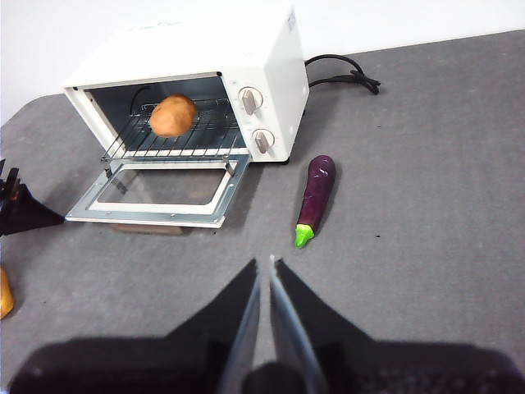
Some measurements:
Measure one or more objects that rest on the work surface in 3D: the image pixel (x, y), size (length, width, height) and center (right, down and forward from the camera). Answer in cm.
- purple eggplant: [321, 169], [14.9, 3.9, 4.1], [8.1, 0.7, 54.8] cm

